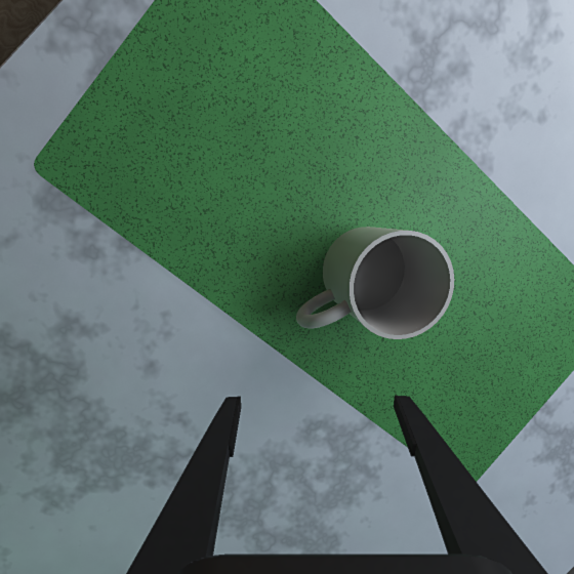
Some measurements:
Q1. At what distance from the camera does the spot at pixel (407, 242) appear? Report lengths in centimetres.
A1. 31.3cm

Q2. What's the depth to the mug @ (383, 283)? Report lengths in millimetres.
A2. 347mm

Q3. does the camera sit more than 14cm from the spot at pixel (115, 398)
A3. yes

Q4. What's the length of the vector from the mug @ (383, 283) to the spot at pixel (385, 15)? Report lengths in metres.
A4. 0.213m

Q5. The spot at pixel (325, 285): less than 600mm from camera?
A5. yes

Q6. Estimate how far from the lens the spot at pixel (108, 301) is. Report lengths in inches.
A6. 12.6in

